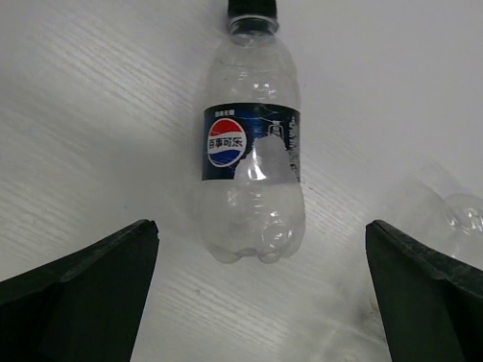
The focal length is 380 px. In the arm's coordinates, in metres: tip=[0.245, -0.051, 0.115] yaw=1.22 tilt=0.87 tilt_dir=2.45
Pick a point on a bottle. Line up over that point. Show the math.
Bottle: at (251, 211)
Going straight down, the gripper lands at: (228, 210)
Gap right in the picture ≈ 0.012 m
Gap up in the picture ≈ 0.000 m
Picture right, in the arm's axes = (cos(yaw), sin(yaw)) = (cos(1.22), sin(1.22)) = (0.344, 0.939)
Picture up, in the arm's axes = (-sin(yaw), cos(yaw)) = (-0.939, 0.344)
Move = gap right * picture right + gap up * picture up = 0.012 * (0.344, 0.939) + 0.000 * (-0.939, 0.344) = (0.004, 0.011) m
Goal = tip + move = (0.245, -0.051) + (0.004, 0.011) = (0.249, -0.040) m
Distance to move = sqrt(0.004^2 + 0.011^2) = 0.012 m
Lined up before the move (within 0.02 m)? 0.012 < 0.02, so yes
